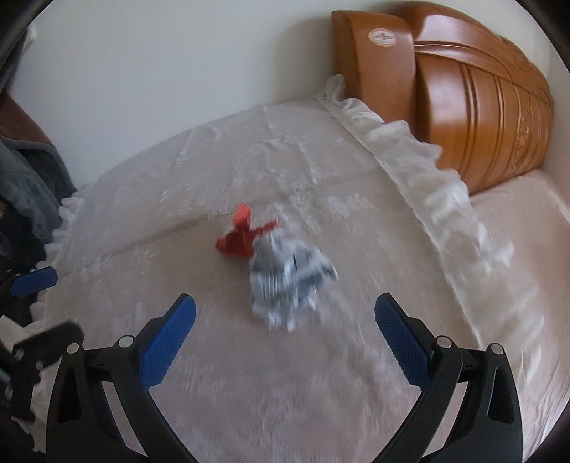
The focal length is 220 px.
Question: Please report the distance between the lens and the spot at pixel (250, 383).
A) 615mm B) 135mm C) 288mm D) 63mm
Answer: B

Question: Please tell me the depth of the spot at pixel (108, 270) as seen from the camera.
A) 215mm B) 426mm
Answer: A

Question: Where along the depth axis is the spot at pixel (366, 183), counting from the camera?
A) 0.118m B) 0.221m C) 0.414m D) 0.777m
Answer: B

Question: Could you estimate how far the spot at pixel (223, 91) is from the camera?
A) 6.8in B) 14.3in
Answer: B

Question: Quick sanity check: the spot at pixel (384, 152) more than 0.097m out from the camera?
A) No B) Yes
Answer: B

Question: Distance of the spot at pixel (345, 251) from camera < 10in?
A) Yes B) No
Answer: A

